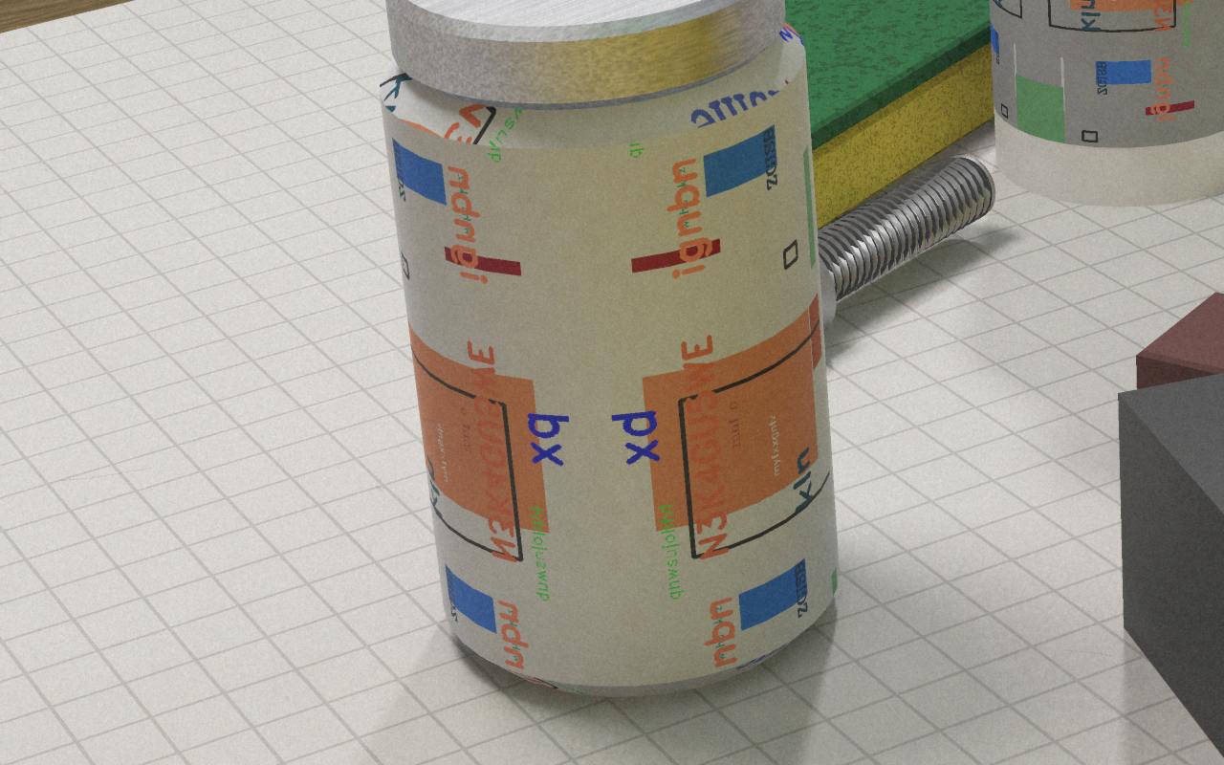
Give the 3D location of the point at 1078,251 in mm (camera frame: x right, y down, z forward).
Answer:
(107, -30, 789)

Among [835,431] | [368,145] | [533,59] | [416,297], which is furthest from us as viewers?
[368,145]

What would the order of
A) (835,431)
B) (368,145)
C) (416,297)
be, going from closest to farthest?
(416,297), (835,431), (368,145)

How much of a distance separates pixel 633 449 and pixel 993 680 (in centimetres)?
8.1

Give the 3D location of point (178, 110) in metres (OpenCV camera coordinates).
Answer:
(-0.115, -0.072, 0.919)

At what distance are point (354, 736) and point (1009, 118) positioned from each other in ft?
0.888

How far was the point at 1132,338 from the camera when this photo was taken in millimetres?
747

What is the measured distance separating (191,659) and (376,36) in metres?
0.333

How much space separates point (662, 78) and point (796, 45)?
3.9cm

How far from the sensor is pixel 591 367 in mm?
596

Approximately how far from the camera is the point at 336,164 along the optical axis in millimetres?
875

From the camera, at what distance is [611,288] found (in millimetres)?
589

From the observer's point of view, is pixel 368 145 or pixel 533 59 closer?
pixel 533 59

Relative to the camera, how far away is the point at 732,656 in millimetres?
626

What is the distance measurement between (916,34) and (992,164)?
0.038 m

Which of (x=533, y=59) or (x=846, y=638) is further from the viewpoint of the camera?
(x=846, y=638)

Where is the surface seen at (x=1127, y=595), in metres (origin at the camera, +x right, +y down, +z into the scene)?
(0.095, 0.039, 0.633)

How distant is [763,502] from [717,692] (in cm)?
3.9

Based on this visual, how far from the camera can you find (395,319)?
0.788m

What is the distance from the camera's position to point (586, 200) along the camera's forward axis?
1.908 feet

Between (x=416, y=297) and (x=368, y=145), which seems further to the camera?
(x=368, y=145)

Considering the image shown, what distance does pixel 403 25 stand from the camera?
0.591 meters

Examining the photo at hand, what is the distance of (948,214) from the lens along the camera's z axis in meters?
0.781
